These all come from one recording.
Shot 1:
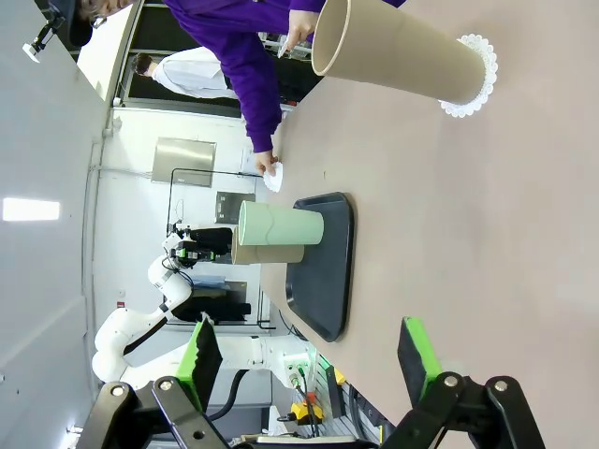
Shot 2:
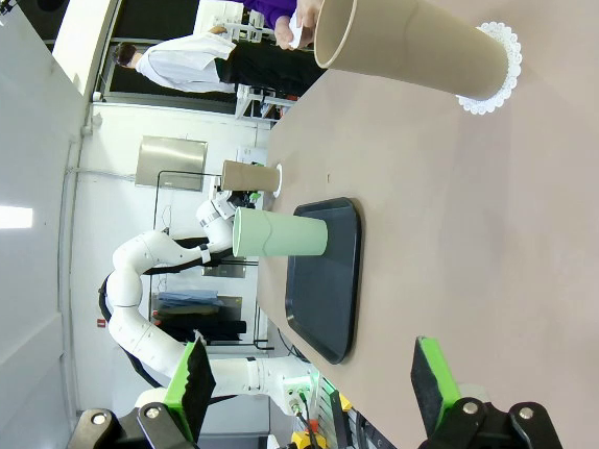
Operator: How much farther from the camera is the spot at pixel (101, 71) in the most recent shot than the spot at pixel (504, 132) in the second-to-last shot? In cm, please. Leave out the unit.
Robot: 382.7
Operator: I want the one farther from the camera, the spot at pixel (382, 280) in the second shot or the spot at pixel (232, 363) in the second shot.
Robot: spot at pixel (232, 363) in the second shot
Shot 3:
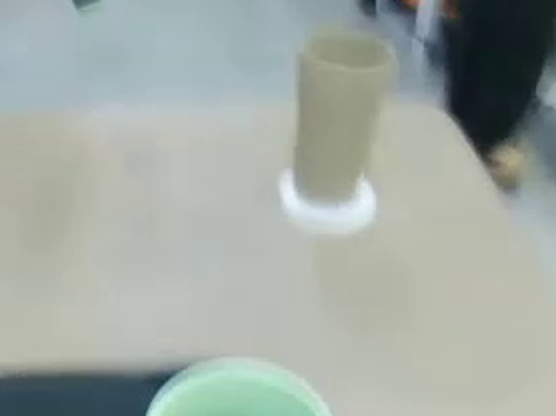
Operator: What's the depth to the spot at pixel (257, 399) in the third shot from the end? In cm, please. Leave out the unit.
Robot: 438.0
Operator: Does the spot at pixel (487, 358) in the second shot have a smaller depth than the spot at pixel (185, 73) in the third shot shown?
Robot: yes
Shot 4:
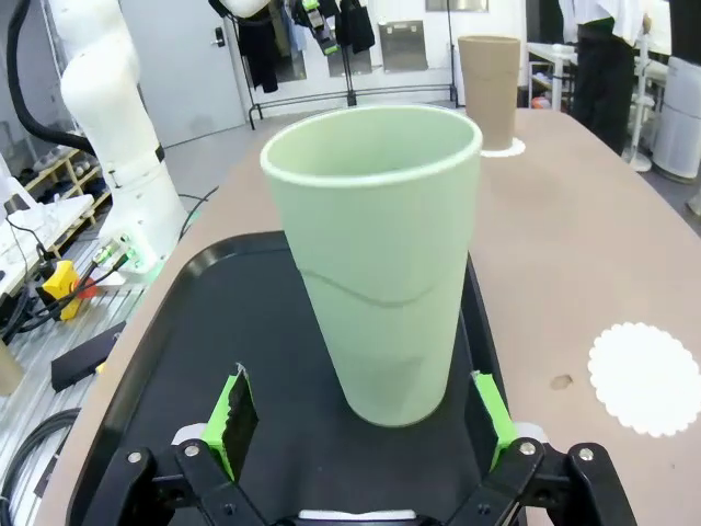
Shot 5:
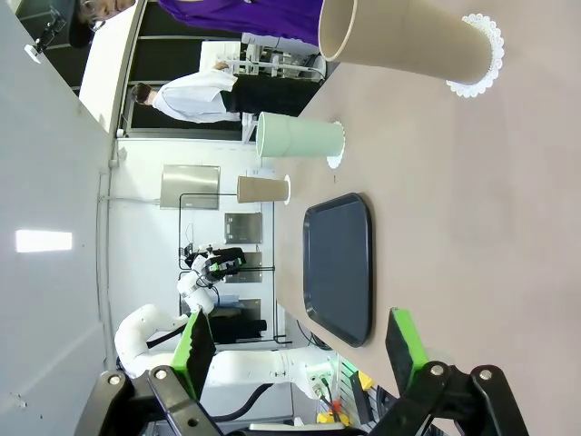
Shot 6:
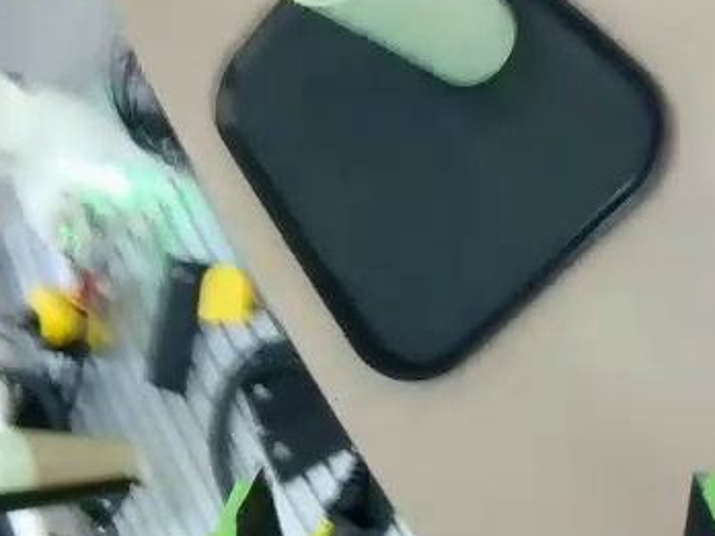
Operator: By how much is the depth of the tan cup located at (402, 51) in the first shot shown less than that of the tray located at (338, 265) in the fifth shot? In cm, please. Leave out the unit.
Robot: 38.8
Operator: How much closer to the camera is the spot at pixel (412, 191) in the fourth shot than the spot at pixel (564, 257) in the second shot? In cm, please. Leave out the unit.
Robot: 10.6
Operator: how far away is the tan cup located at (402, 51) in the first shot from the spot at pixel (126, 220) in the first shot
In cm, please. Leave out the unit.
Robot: 435.4
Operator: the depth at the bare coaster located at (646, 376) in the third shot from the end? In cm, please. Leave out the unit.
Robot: 21.3
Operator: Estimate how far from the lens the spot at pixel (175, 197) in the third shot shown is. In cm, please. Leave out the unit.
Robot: 71.1
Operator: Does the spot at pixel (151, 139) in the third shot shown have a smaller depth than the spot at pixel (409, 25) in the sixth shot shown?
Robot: no
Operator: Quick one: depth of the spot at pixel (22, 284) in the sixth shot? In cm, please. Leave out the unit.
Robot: 104.5
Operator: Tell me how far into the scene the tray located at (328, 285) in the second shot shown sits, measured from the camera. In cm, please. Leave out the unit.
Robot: 63.8
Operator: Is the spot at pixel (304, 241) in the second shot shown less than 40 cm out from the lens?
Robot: no
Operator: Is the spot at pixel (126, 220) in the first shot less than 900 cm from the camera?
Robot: yes
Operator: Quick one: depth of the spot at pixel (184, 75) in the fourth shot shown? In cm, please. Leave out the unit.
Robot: 341.2
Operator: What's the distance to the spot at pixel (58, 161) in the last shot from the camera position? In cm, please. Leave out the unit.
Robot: 83.1
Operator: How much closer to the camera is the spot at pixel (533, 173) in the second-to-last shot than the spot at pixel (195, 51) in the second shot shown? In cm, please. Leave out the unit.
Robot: 196.3
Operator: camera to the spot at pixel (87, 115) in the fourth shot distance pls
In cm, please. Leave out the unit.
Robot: 44.7
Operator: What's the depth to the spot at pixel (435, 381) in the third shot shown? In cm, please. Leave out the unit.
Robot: 56.1
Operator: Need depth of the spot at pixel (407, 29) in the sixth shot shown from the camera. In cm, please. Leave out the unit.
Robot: 40.7
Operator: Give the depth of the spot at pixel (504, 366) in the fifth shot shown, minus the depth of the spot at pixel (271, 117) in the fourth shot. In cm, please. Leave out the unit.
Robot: -356.9
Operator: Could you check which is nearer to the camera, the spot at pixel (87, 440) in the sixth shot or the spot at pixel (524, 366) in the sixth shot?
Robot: spot at pixel (524, 366) in the sixth shot
